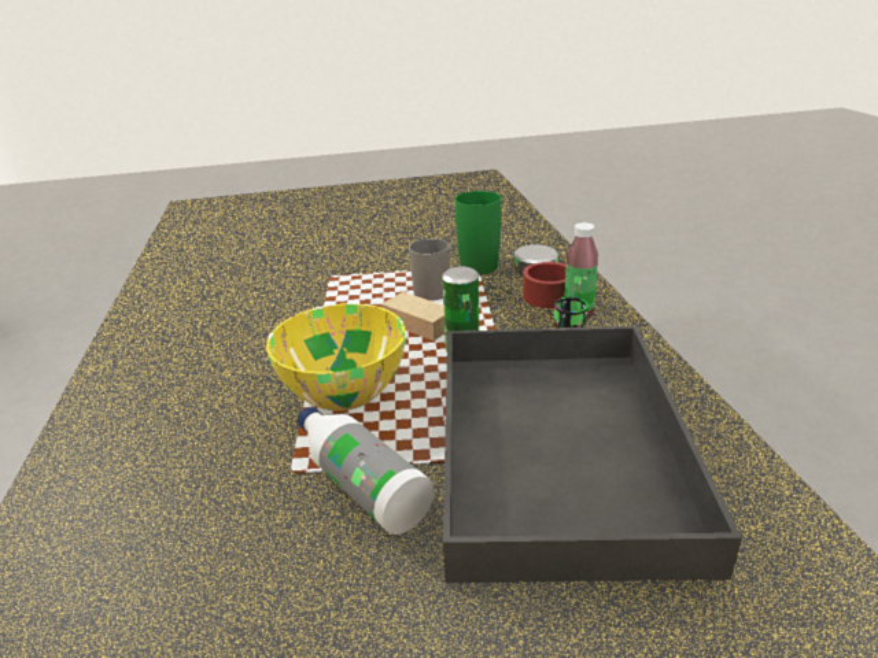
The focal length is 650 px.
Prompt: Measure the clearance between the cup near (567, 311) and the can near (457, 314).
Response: 13 centimetres

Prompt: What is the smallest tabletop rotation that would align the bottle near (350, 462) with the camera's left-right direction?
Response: 50 degrees

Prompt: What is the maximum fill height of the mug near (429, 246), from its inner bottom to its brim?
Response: 9 centimetres

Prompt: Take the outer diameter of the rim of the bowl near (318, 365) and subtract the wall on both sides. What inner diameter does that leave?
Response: 18 centimetres

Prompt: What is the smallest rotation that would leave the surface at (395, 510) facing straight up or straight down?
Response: 90 degrees

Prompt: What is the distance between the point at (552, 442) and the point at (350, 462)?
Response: 26 centimetres

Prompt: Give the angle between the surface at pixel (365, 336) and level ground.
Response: 64 degrees

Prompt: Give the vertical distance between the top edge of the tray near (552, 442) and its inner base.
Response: 5 centimetres

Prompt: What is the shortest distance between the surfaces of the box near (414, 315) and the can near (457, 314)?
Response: 3 centimetres

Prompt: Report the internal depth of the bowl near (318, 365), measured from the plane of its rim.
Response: 9 centimetres

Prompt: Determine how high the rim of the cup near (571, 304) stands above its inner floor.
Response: 5 centimetres

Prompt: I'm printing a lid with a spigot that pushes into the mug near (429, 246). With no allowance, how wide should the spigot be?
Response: 7 centimetres

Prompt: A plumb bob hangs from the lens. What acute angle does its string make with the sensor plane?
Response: 30 degrees

